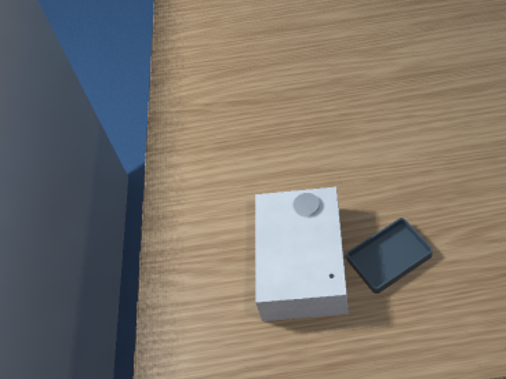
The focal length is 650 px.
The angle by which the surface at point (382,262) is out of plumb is 90°.
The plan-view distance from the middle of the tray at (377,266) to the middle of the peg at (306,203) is 5 inches.
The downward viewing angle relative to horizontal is 53°.
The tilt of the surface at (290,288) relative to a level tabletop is 0°.
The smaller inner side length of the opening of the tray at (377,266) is 3 inches.
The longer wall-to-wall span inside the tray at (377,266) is 4 inches.
